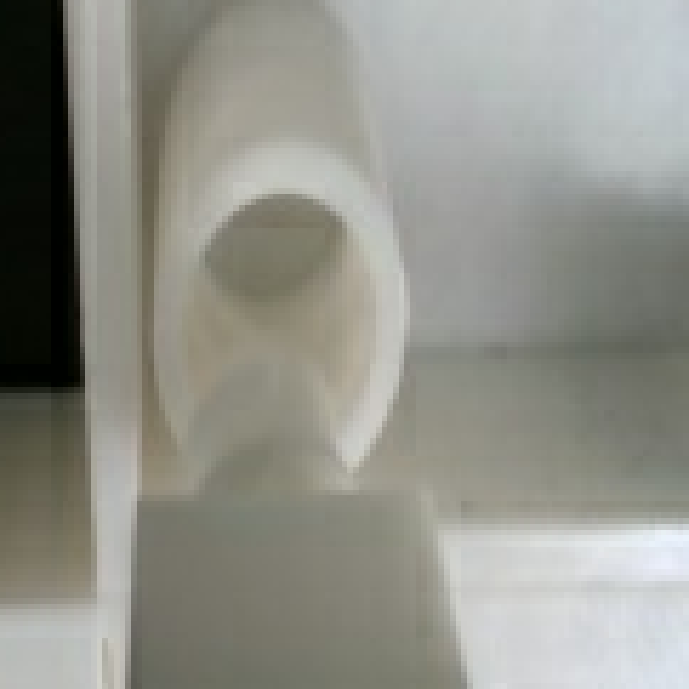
**is the spot at (105,219) nearer to camera compared to the spot at (54,367)
(Y/N)**
Y

**the depth at the spot at (247,133) in meters?**
0.111

**Quick one: depth of the spot at (93,657) in meters?**
0.130

**Can you tell how far the spot at (2,59) is from the camera in meters?**
0.129

